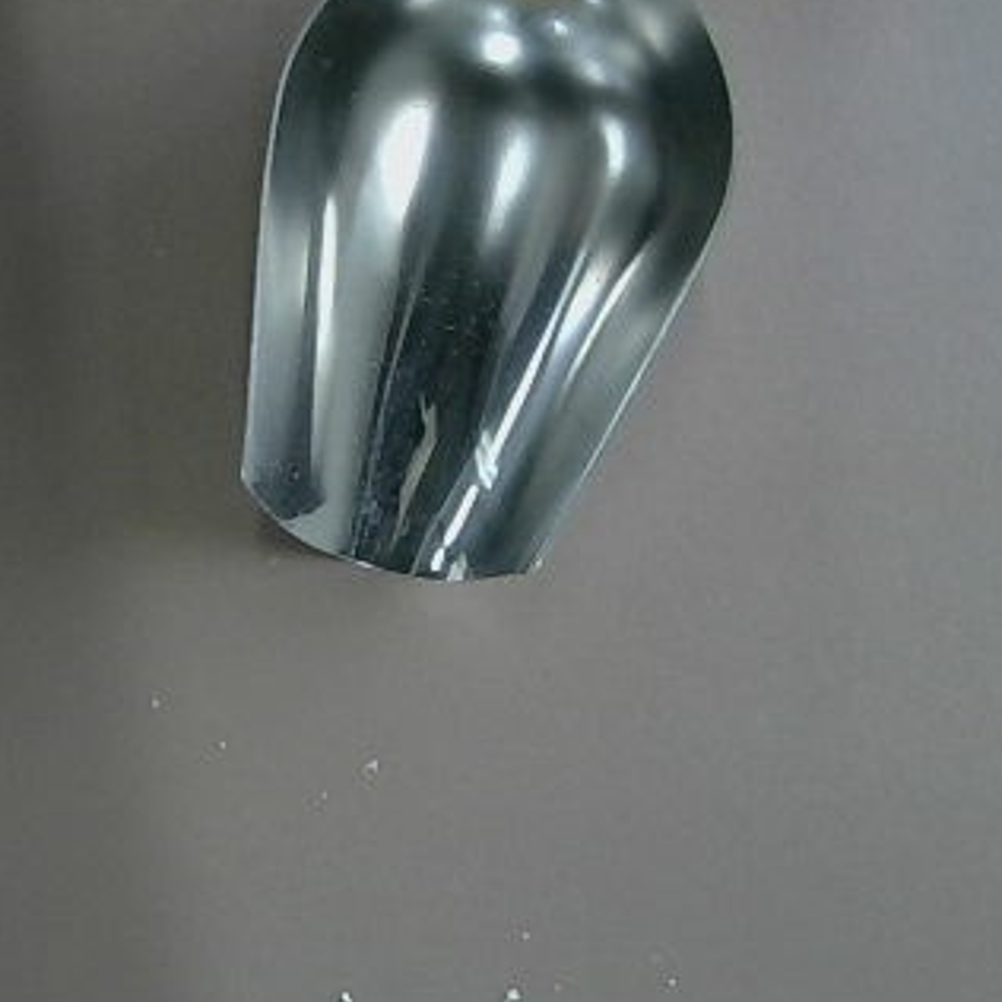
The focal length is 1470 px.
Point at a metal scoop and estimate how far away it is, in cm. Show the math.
Location: (502, 118)
Edge pixels: (281, 95), (729, 145)
Size in pixels = √((729 − 281)² + (145 − 95)²) = 451 px
Real size ≈ 9.6 cm
Depth = focal length × real size / size in pixels = 1470 × 9.6 / 451 = 31.3 cm
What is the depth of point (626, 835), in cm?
35.0
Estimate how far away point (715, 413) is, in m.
0.350
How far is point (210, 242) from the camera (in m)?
0.347
